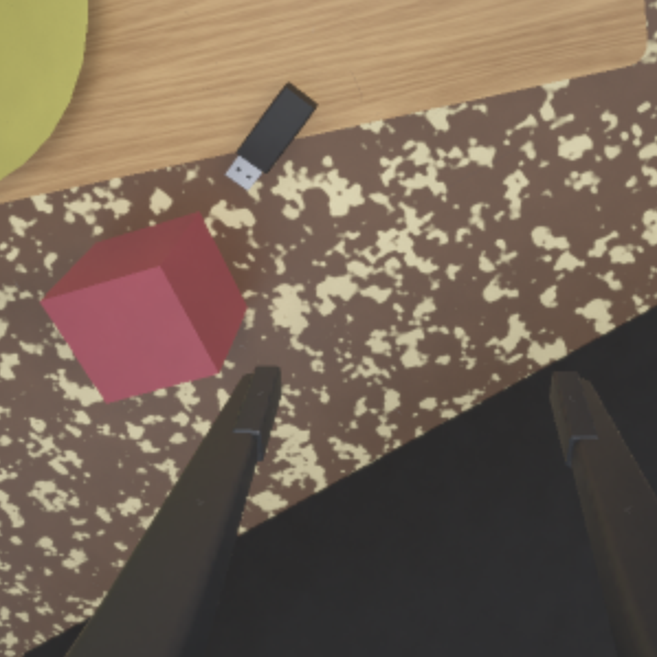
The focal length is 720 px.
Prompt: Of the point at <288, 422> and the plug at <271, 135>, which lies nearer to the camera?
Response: Comparing the point at <288, 422> and the plug at <271, 135>, the smaller distance from the camera belongs to the plug at <271, 135>.

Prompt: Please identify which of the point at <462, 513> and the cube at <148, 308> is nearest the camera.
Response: Of the cube at <148, 308> and the point at <462, 513>, the one nearer the lens is the cube at <148, 308>.

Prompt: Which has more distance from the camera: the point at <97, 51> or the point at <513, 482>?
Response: Of the pair the point at <513, 482> and the point at <97, 51>, the one farther out is the point at <513, 482>.

